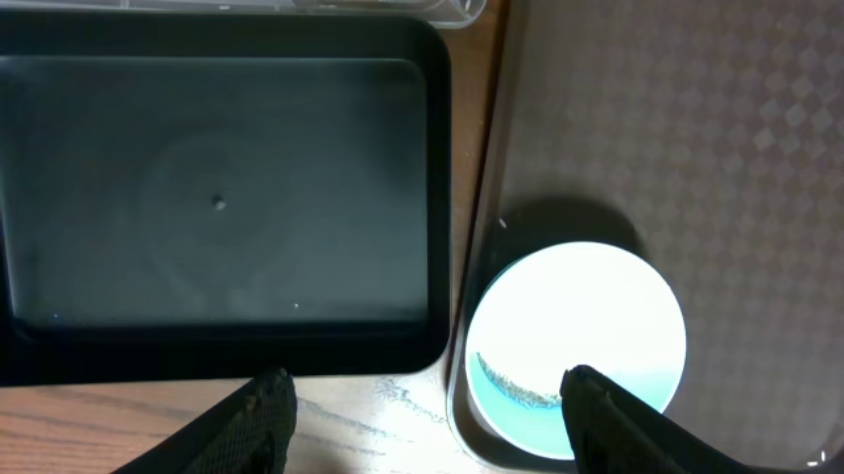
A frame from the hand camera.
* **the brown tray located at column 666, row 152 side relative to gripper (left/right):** right
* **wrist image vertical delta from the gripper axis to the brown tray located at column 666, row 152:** up: 0.3 cm
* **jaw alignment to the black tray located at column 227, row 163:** left: 11.7 cm, up: 0.0 cm
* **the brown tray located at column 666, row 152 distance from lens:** 26.7 cm
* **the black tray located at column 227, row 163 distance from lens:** 25.3 cm
